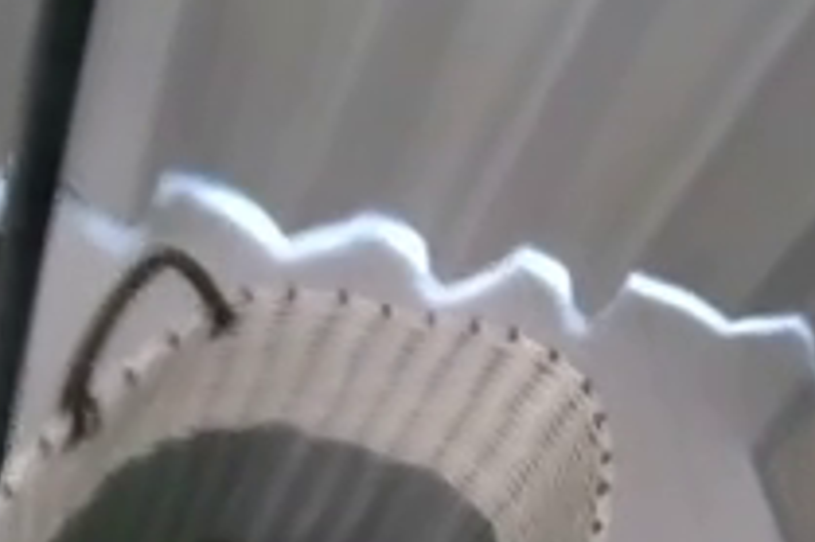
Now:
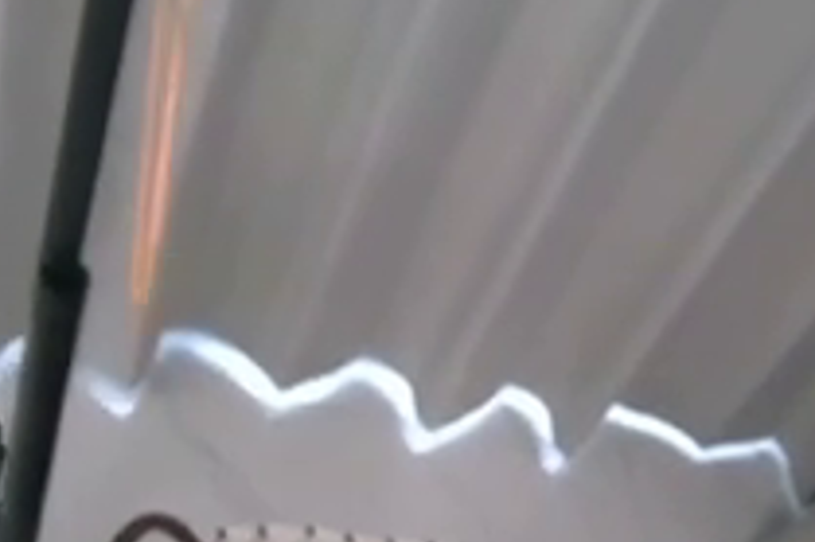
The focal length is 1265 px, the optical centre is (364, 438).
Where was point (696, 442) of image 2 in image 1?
[720, 314]
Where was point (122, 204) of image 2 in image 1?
[126, 15]
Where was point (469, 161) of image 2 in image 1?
out of view
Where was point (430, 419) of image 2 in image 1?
[445, 276]
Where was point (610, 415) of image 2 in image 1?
[630, 283]
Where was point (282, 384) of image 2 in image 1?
[289, 231]
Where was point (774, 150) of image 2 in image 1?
out of view
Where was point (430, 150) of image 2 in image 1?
out of view
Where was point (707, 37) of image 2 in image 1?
out of view
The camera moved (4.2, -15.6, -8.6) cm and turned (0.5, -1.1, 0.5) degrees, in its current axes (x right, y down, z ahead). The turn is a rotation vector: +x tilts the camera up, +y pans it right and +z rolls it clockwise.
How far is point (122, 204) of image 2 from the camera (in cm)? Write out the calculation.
In image 1: (126, 15)
Lens distortion: small
Without the rotation = (126, 15) rotated by (-0.5, 1.1, -0.5) degrees = (148, 31)
Disparity in y = 31 − 204 = -173 px
Pixels from centre = 31 − 438 = -407 px
Depth = (focal length × move down − pixels from centre × move ahead) / disparity = (1265 × (-15.6) − (-407) × (-8.6)) / (-173) = (-19734 − 3500.2) / (-173) = -23234.2 / (-173) = 134.3 cm
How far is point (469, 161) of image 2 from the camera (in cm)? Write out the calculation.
In image 1: out of view, so can't triangulate
Depth ≈ 133.7 cm
